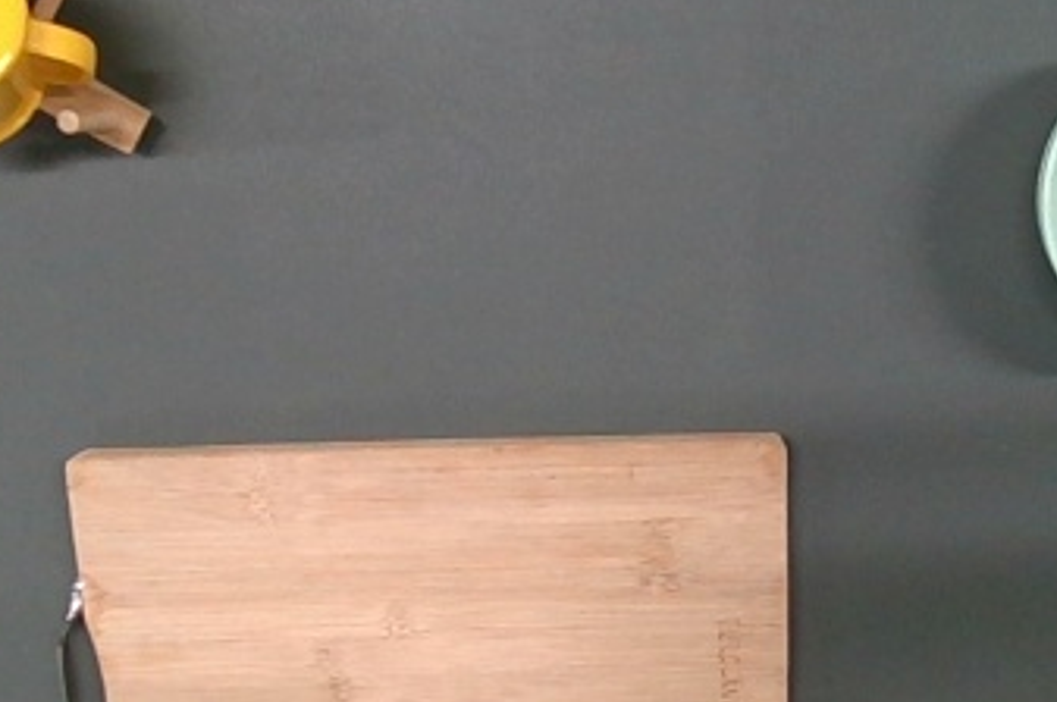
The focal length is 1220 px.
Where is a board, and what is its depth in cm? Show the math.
Location: (440, 675)
Edges: (105, 675), (785, 675)
Apparent size = 785 - 105 = 680 px
Physical size ≈ 32.4 cm
Depth = focal length · physical size / apparent size = 1220 · 32.4 / 680 = 58.1 cm
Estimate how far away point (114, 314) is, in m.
0.559
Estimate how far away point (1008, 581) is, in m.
0.564
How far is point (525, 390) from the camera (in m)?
0.556
